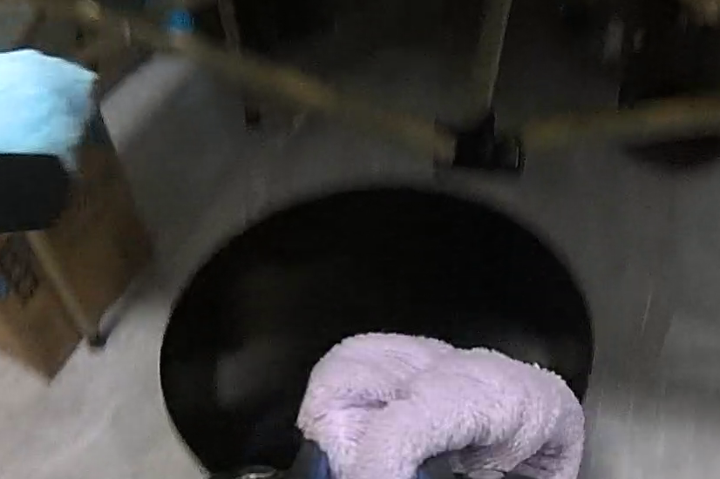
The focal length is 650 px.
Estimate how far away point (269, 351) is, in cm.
43.1
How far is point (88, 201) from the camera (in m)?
0.649
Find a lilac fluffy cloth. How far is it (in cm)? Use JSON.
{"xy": [448, 430], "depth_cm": 12.0}
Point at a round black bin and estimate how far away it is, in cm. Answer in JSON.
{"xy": [369, 266], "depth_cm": 43.4}
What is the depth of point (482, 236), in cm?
38.8
